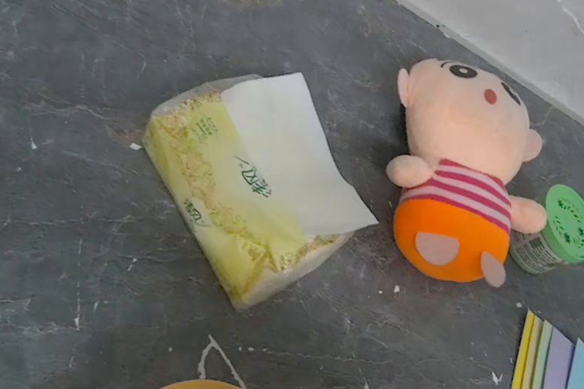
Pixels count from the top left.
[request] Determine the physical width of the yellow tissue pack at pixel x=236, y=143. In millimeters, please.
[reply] 113 mm
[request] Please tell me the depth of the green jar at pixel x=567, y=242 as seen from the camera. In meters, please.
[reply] 0.443 m
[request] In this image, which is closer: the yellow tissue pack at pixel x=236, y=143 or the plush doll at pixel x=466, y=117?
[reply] The yellow tissue pack
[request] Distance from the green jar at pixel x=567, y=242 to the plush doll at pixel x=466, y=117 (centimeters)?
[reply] 15.1 cm
